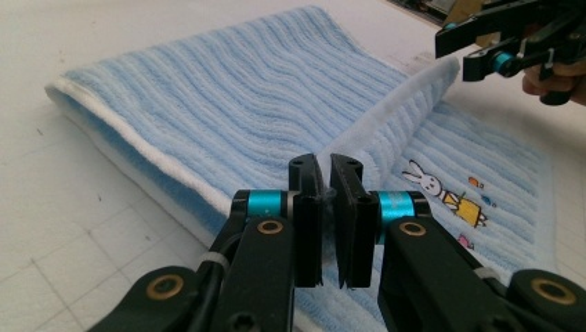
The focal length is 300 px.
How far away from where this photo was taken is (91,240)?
12.5 cm

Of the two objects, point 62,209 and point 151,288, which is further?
point 62,209

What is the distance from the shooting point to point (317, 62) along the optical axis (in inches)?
10.73

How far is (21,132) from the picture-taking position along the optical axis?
0.152 m

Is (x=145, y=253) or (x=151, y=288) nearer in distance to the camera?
(x=151, y=288)

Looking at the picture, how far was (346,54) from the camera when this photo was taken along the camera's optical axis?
0.997 ft

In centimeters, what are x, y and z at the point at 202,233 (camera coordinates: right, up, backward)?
(-4.1, -3.1, -13.8)

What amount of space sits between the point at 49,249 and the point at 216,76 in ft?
0.471

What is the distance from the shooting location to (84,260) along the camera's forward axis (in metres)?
0.119

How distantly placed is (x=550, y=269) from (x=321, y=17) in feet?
0.923

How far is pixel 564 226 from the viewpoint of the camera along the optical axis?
0.693ft

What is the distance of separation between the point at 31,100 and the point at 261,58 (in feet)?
0.511

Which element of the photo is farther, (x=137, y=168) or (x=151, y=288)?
(x=137, y=168)

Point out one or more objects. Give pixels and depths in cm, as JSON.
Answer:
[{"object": "light blue striped towel", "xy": [241, 89], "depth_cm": 21.7}]

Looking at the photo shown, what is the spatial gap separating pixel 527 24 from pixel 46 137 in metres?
0.360

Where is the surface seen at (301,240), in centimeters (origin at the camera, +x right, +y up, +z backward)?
(0.3, -2.0, -7.9)

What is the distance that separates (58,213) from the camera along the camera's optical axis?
0.422 feet

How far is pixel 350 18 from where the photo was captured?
0.421m
